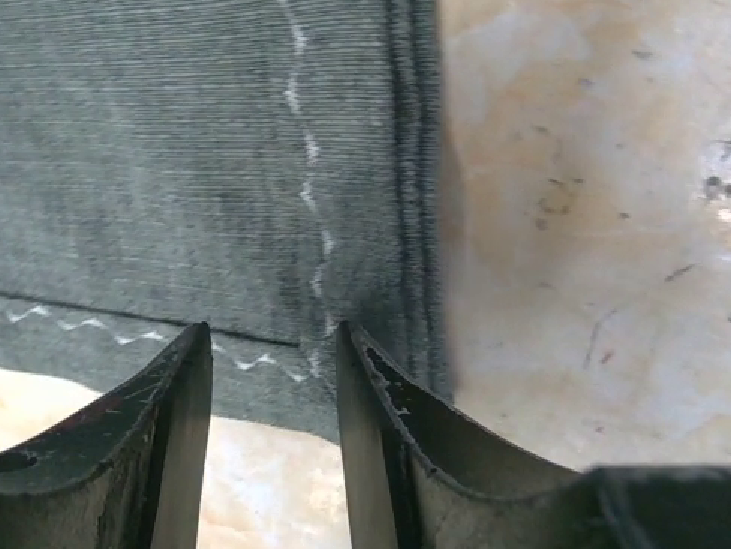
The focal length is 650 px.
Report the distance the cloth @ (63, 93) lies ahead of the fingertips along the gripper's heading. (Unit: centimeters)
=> Approx. 5.6 cm.
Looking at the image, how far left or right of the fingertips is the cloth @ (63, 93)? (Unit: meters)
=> Just about 0.054 m to the left.
